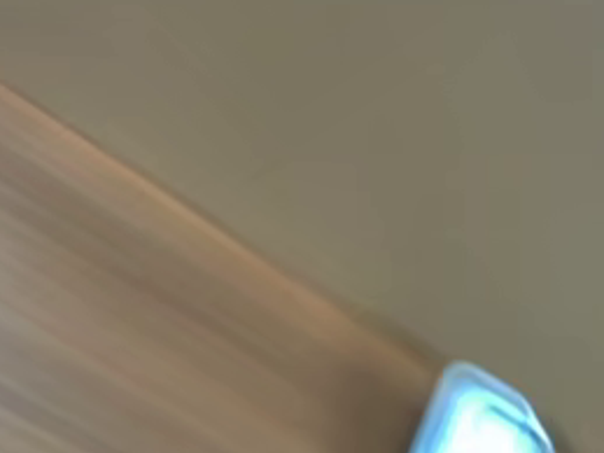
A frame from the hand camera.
Along the camera's viewing axis, point (446, 85) is 522 mm out.
The picture puts point (327, 416) at a depth of 621 mm.
Point (425, 122) is at a depth of 545 mm.
In the depth comparison of point (546, 87) and point (115, 157), the closer one is point (546, 87).
The camera sees point (460, 138) at a depth of 543 mm.
